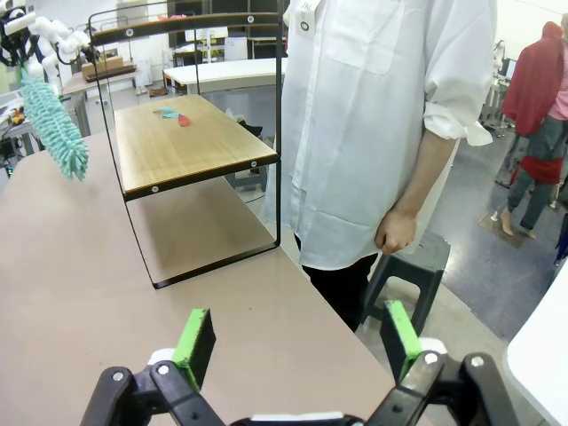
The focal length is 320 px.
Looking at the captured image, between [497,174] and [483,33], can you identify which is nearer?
[483,33]

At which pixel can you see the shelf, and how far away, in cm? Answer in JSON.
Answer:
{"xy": [191, 142], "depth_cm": 46.5}

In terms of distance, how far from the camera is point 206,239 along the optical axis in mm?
538

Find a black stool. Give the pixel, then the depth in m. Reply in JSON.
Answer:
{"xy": [408, 266], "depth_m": 1.191}

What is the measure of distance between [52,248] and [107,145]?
0.487 metres

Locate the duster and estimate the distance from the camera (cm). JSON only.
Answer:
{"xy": [53, 124], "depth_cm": 52.2}

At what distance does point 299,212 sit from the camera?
0.714 metres

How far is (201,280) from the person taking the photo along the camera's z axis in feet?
1.501

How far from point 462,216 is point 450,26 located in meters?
2.071

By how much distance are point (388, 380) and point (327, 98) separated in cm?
47.1

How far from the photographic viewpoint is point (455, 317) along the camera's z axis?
140.2 centimetres

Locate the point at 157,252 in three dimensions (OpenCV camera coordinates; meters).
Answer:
(-0.211, 0.051, 0.504)

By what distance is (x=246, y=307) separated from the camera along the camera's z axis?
42.1 cm

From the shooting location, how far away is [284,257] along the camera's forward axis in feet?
1.657

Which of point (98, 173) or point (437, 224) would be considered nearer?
point (98, 173)

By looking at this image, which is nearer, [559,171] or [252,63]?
[559,171]

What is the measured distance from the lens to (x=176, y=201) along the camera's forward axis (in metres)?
0.629

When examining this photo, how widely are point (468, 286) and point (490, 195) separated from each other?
1284 millimetres

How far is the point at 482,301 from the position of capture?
58.05 inches

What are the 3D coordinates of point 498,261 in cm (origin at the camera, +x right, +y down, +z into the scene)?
(137.4, 25.3, 172.3)
